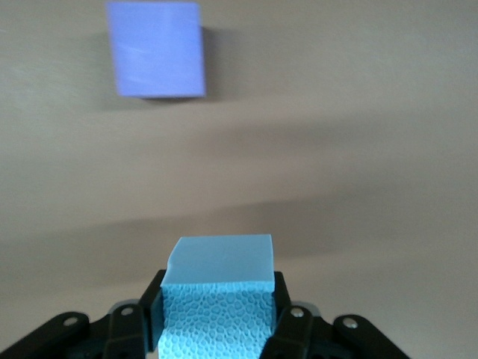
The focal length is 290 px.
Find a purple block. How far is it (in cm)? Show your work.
Location: (155, 48)
Edges: (111, 51), (203, 47)
Size in the image = √((203 - 111)² + (51 - 47)²) = 92 px
Actual size ≈ 6.3 cm
Distance from the camera = focal length × actual size / size in the image = 290 × 6.3 / 92 = 19.9 cm
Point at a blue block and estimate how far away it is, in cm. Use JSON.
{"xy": [218, 288], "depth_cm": 13.3}
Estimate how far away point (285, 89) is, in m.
0.274
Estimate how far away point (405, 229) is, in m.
0.327
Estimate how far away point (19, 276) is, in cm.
28.7
